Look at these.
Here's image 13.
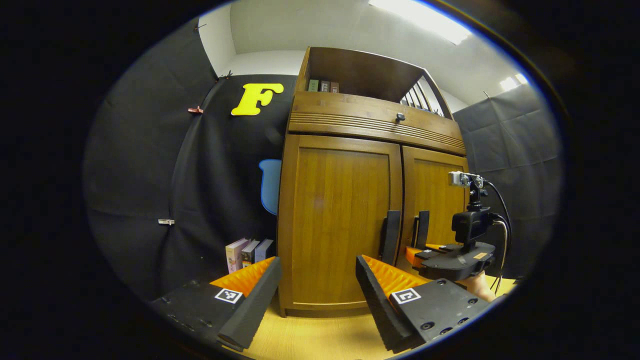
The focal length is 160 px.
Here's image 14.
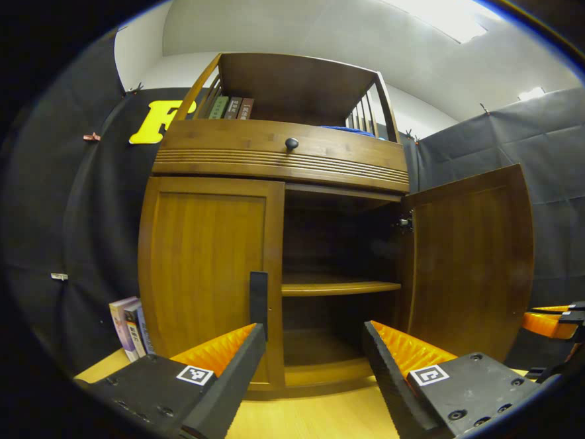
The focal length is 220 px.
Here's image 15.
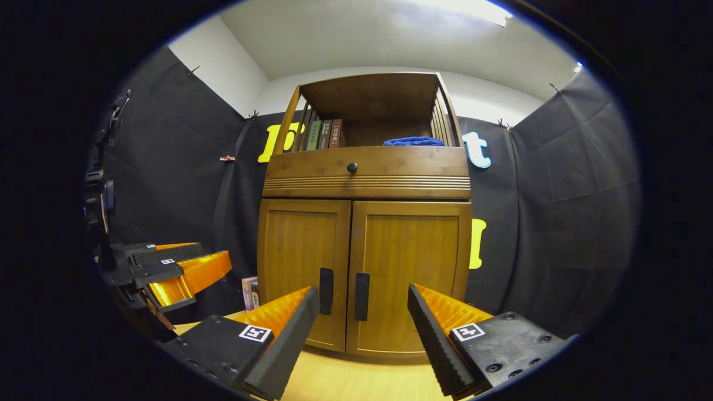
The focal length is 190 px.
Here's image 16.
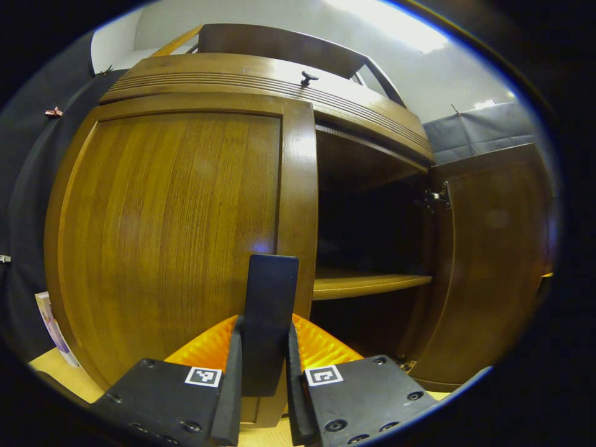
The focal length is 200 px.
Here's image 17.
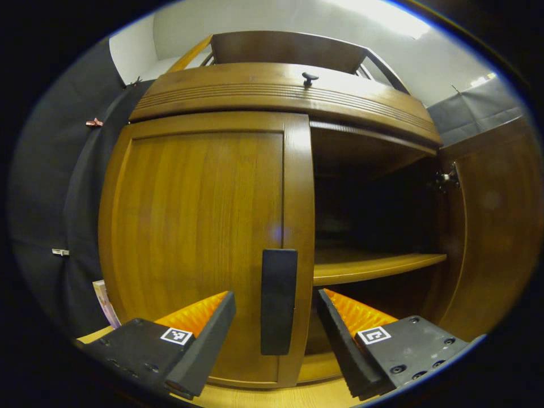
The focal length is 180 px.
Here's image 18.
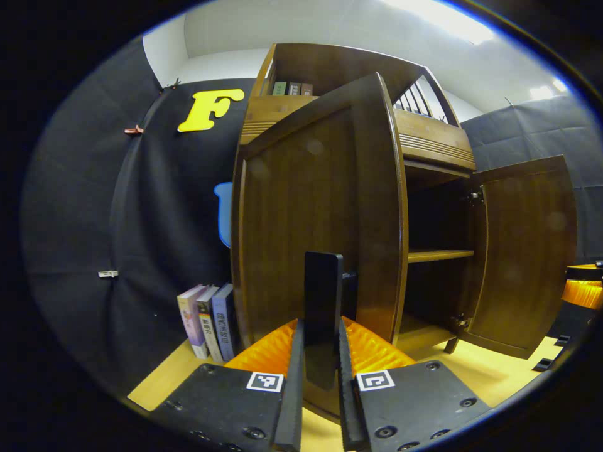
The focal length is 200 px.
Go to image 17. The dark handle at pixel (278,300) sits 141 millimetres from the camera.
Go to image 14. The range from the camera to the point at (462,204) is 283 millimetres.
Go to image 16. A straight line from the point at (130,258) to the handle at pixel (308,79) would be 326 millimetres long.
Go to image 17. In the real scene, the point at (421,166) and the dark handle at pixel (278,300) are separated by 389 millimetres, point to point.
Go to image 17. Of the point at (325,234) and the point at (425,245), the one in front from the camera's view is the point at (425,245).
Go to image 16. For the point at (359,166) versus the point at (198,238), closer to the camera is the point at (198,238).
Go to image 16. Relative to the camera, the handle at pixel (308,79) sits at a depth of 213 millimetres.
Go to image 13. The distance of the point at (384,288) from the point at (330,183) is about 275 millimetres.
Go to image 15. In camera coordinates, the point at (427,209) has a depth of 377 millimetres.
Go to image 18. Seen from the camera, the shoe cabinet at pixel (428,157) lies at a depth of 350 millimetres.
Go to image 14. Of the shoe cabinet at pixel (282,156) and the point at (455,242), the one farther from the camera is the shoe cabinet at pixel (282,156).
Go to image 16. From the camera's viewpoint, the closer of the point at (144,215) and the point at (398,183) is the point at (144,215).
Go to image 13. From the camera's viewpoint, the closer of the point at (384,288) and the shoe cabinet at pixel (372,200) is the point at (384,288).
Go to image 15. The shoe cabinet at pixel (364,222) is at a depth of 408 millimetres.
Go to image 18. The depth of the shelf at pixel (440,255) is 351 millimetres.
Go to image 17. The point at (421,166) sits 281 millimetres from the camera.
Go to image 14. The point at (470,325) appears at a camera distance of 214 millimetres.
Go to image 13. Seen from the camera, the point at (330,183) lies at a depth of 341 millimetres.
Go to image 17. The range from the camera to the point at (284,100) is 209 millimetres.
